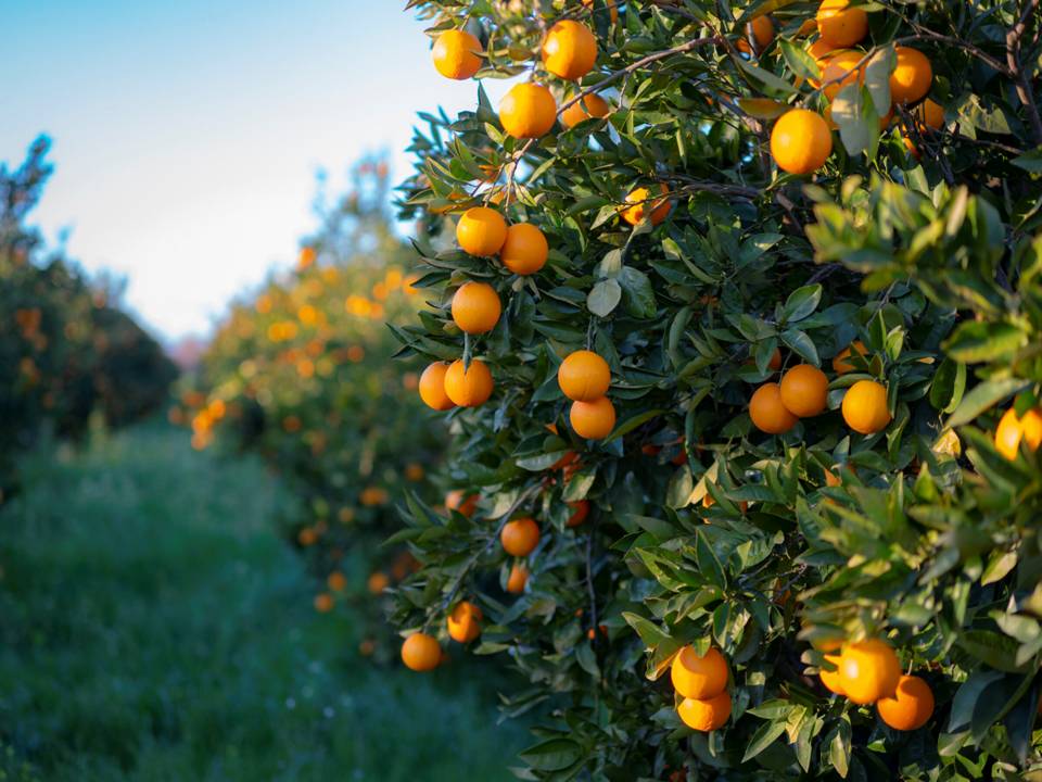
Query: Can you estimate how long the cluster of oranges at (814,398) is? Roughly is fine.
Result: 0.2 m
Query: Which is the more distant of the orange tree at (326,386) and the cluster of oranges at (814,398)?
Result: The orange tree
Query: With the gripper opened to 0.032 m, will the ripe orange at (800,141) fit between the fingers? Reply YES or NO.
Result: NO
